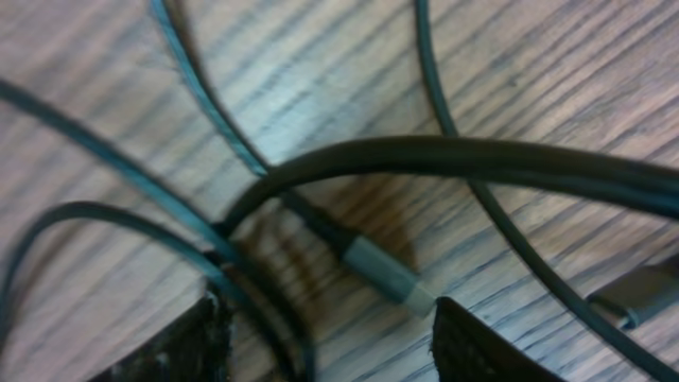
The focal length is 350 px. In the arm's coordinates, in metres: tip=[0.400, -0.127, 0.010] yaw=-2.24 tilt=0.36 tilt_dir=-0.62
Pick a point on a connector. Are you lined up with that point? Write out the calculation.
Connector: at (395, 280)
Spot straight below the gripper: (337, 293)
Error right in the image ≈ 0.018 m
Error up in the image ≈ 0.006 m
Image right, in the arm's axes = (cos(yaw), sin(yaw)) = (cos(-2.24), sin(-2.24)) = (-0.620, -0.784)
Image up, in the arm's axes = (-sin(yaw), cos(yaw)) = (0.784, -0.620)
Move = error right * image right + error up * image up = 0.018 * (-0.620, -0.784) + 0.006 * (0.784, -0.620) = (-0.006, -0.018) m
Goal = tip + move = (0.400, -0.127) + (-0.006, -0.018) = (0.394, -0.145) m
Distance to move = sqrt((-0.006)^2 + (-0.018)^2) = 0.019 m
Lined up (within 0.02 m)? 0.019 < 0.02, so yes
